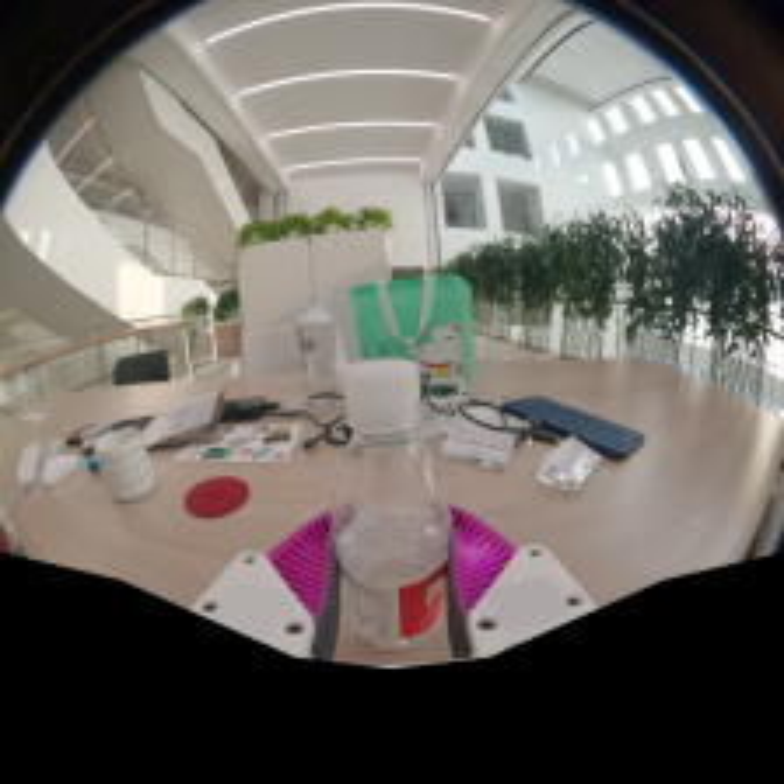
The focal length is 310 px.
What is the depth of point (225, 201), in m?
4.34
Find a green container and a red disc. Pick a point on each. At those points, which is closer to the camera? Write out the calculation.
Green container: pixel (446, 348), depth ~ 63.4 cm
Red disc: pixel (218, 495), depth ~ 30.9 cm
Comparison: 30.9 < 63.4
Answer: red disc
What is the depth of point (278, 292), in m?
2.72
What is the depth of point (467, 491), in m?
0.32
